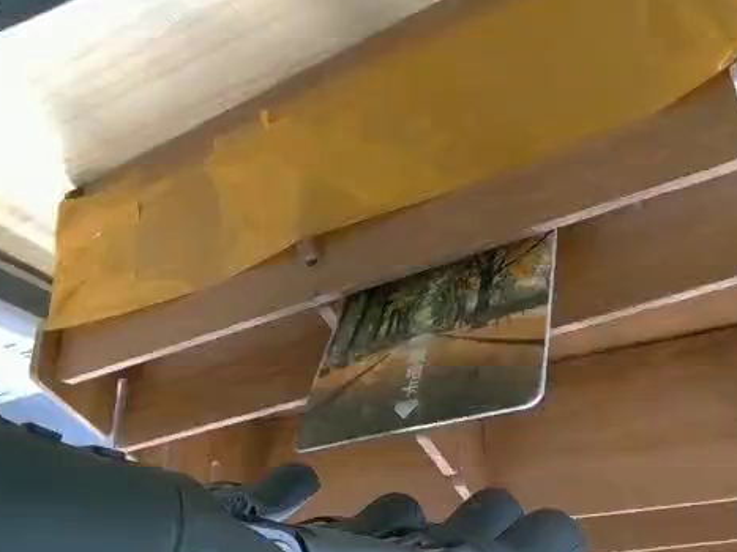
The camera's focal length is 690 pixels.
Question: Distance of the card seen at column 430, row 343 from the lens? Give it in inches.
Answer: 5.4 in.

Question: What's the distance to the surface at column 578, row 243 from the camera position? Give it in inches.
Answer: 6.1 in.

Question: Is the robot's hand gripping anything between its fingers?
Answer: No, its dark fingers don't appear to be holding anything.

Question: Depth estimate for the surface at column 46, row 262, please. Give it in inches.
Answer: 10.8 in.

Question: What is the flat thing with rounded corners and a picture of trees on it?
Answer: It is a card printed with a woodland scene.

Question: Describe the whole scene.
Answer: A brown wooden or cardboard structure with several slats or dividers fills most of the view, with a yellowish-tan strip along its upper part. A picture card sticks out from between the slats, and a dark robotic hand reaches in along the bottom edge. A pale wood-grained surface shows at the upper left.

